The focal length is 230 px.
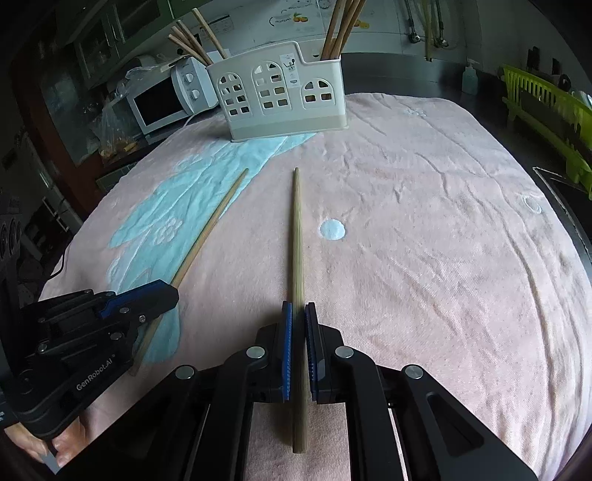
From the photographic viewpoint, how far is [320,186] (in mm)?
208

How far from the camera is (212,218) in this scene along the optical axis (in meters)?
0.211

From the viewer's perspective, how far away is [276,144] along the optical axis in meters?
0.294

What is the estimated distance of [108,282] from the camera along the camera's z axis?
7.51 inches

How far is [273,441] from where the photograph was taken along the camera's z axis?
0.286 feet

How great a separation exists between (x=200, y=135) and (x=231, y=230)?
1.228 feet

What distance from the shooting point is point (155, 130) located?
31.82 inches

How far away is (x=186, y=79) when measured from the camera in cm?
59.2

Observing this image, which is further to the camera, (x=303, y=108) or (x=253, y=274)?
(x=303, y=108)

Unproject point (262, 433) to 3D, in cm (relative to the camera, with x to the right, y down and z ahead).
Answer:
(-1.7, 9.6, 9.0)

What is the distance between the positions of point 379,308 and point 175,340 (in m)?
0.137

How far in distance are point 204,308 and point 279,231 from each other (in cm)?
8.2

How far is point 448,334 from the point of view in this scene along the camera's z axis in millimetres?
103

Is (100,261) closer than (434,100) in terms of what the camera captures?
Yes

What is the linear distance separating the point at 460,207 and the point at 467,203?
12 millimetres

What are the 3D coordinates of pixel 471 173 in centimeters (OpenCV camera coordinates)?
(19.3, -8.6, 18.3)

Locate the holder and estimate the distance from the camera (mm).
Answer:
(285, 100), 270 mm

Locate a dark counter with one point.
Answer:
[562,192]
